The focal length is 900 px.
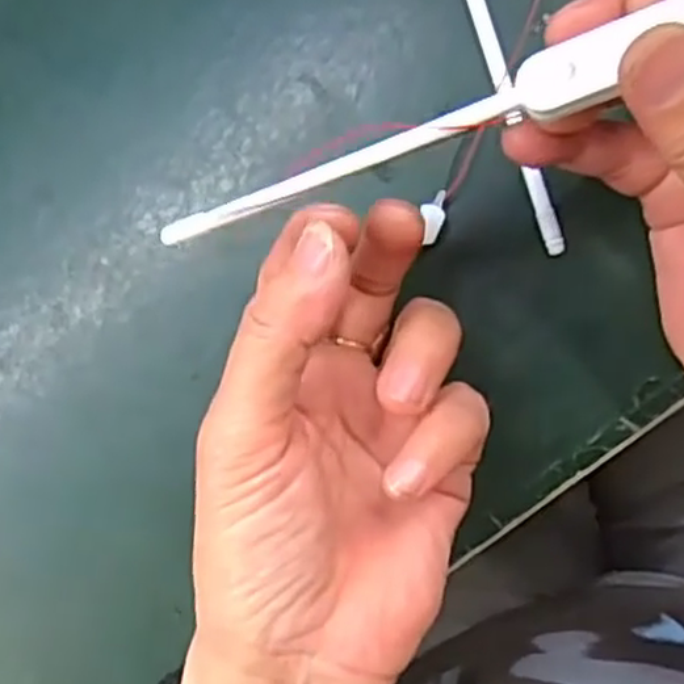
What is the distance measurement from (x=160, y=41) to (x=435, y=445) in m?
0.174

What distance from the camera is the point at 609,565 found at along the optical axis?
0.472 meters

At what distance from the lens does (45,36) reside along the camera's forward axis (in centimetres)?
31.2

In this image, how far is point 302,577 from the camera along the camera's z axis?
228 mm

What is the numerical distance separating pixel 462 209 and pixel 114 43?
131 mm

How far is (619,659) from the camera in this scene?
33.3 centimetres

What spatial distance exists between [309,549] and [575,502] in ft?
0.977

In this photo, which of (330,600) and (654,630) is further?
(654,630)

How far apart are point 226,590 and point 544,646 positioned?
0.168 meters

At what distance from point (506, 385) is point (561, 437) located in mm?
24

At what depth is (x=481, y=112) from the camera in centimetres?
22.9

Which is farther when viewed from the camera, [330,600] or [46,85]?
[46,85]

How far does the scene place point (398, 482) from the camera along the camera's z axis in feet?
0.760

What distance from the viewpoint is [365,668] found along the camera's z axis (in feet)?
0.768

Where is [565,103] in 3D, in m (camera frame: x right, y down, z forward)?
(0.052, -0.055, 0.220)

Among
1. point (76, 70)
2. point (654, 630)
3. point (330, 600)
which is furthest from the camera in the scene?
point (654, 630)

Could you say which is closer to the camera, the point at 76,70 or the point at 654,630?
the point at 76,70

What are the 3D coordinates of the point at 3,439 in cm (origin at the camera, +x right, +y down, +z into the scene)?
(-12.5, 3.6, 32.4)

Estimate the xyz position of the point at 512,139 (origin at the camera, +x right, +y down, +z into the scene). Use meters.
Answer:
(0.044, -0.052, 0.241)

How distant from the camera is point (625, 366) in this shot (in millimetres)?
290

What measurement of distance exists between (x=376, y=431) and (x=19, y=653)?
168 millimetres

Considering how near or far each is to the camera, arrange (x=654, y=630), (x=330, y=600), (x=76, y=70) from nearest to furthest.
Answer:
(x=330, y=600) < (x=76, y=70) < (x=654, y=630)

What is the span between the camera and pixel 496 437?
0.299 m
